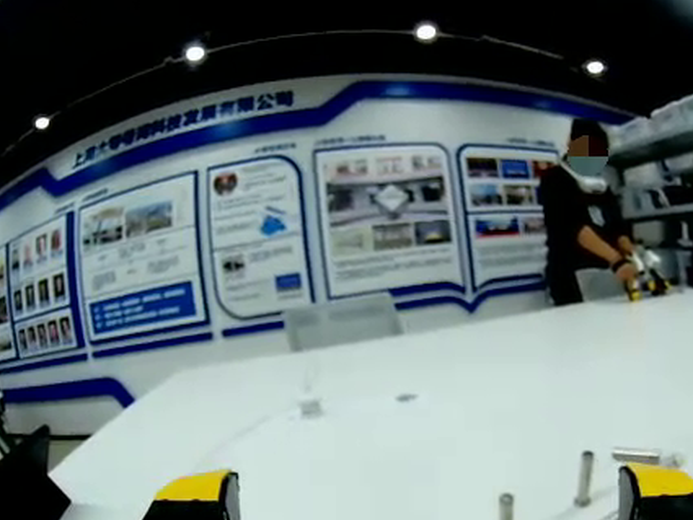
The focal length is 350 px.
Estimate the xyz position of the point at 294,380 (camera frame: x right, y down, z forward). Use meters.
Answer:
(-0.136, 0.287, 0.805)

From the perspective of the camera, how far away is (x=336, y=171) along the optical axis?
93.22 inches

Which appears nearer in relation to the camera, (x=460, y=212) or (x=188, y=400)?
(x=188, y=400)

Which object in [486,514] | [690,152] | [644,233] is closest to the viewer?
[486,514]

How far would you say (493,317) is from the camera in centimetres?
238.2

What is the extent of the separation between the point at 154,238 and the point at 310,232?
1.185 m

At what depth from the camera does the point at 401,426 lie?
0.467 m

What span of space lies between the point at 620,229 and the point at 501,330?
1001 millimetres

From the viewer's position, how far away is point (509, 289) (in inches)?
94.27

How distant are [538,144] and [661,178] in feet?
5.294

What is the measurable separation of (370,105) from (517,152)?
1.214m

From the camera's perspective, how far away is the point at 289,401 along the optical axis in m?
0.658

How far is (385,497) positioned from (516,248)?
2.478m

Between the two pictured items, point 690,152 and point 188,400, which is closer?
point 188,400

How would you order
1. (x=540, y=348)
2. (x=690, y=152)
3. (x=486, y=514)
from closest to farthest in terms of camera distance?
(x=486, y=514) → (x=540, y=348) → (x=690, y=152)

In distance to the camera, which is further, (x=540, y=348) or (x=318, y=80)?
(x=318, y=80)

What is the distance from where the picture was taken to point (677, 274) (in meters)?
1.626

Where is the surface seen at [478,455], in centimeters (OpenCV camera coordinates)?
(14.9, 23.2, 34.0)

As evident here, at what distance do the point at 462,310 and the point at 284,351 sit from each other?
1301 mm

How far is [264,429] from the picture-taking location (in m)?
0.528

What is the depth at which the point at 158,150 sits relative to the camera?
2.304m

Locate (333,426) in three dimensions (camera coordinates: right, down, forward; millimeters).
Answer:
(-30, 262, 508)

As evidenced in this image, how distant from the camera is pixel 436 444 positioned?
392 millimetres
